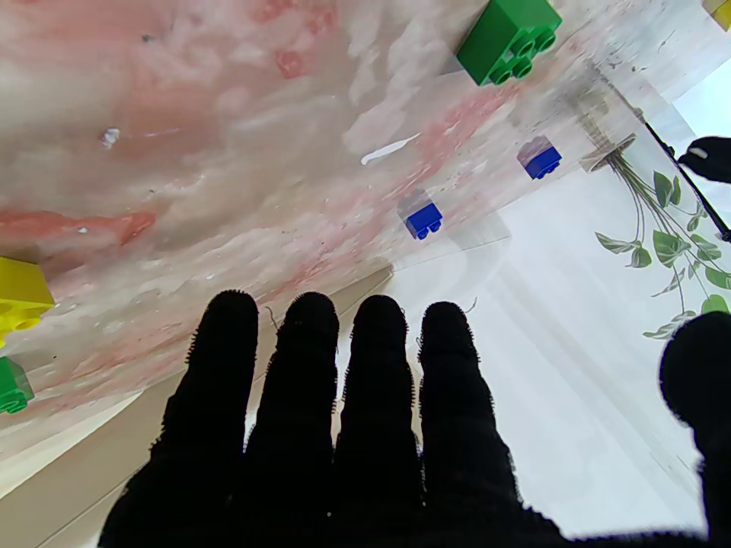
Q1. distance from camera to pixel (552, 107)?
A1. 0.345 meters

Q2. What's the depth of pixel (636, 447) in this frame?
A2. 0.642 meters

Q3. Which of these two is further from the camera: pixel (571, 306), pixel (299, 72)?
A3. Pixel (571, 306)

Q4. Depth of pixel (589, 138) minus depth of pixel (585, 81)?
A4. 0.226 meters

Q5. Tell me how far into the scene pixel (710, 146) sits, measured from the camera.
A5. 0.306 meters

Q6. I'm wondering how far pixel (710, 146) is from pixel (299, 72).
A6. 0.326 meters

